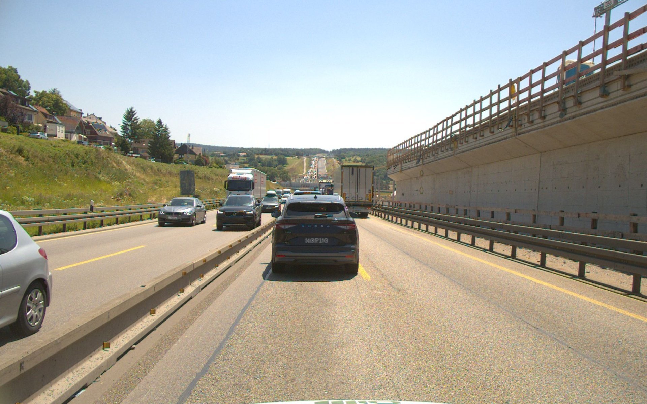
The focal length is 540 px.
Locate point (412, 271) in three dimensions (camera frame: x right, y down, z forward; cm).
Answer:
(184, 152, 1198)

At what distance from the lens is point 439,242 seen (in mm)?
19857

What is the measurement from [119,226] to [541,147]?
65.1 feet

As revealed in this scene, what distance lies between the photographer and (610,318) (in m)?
7.29

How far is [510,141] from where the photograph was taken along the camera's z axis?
2392 cm

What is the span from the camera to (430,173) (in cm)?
4427

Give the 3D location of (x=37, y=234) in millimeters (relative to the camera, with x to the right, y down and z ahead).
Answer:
(-3428, 398, 6402)

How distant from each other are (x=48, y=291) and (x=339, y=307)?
12.3 feet

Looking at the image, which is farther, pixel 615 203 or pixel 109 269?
pixel 615 203

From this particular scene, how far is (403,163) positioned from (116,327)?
1888 inches

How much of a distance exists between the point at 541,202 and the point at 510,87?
4854 mm

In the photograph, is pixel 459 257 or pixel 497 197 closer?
pixel 459 257

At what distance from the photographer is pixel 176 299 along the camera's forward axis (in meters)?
7.50

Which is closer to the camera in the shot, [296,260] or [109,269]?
[296,260]

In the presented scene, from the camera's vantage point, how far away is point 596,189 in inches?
729

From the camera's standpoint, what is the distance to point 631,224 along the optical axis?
1630 cm

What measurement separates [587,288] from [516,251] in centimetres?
589

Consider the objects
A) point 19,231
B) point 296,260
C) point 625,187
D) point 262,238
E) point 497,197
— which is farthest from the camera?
point 497,197

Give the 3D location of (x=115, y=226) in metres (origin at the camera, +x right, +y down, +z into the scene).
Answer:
(-10.46, 1.29, 26.64)

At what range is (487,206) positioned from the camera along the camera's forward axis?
25069mm

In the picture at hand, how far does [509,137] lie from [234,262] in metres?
15.7

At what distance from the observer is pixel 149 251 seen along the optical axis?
15.7m

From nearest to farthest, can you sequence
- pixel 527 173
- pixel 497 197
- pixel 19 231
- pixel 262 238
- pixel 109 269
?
1. pixel 19 231
2. pixel 109 269
3. pixel 262 238
4. pixel 527 173
5. pixel 497 197
